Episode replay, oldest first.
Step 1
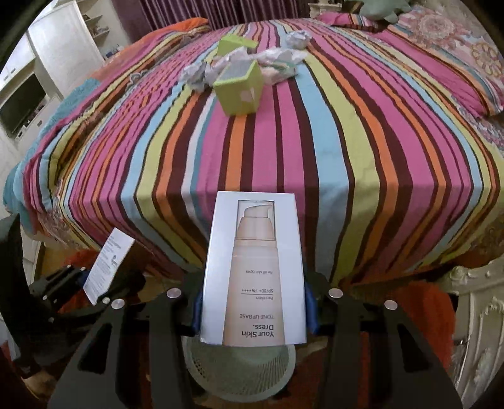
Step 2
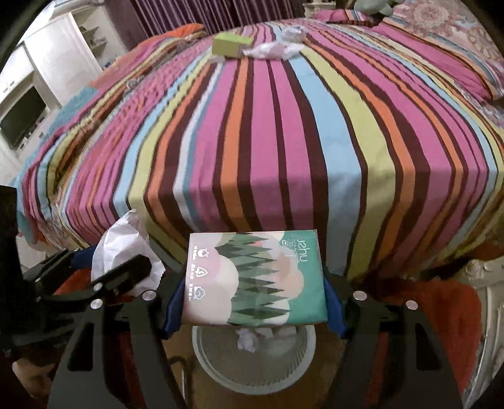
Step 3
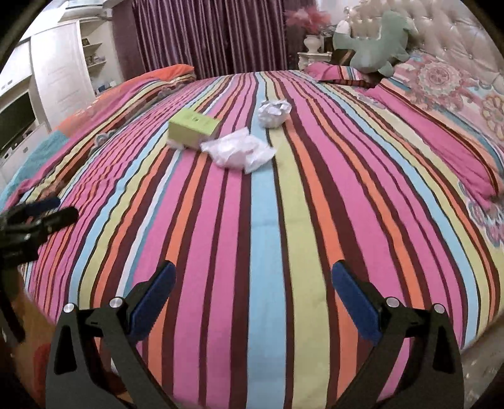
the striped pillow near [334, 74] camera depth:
70.7 centimeters.
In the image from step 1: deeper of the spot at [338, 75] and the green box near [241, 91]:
The spot at [338, 75].
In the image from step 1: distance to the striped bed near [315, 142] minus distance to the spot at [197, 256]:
-12.0 centimeters.
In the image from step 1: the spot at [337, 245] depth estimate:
23.7 centimeters.
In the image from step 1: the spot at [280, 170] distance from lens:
19.3 centimeters.
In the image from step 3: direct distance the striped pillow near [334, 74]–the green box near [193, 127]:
80.5 centimeters.
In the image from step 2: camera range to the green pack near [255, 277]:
9.3 centimeters.
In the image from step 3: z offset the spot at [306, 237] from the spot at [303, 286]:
3.7 centimeters.
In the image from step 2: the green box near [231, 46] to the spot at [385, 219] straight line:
43.6 centimeters.
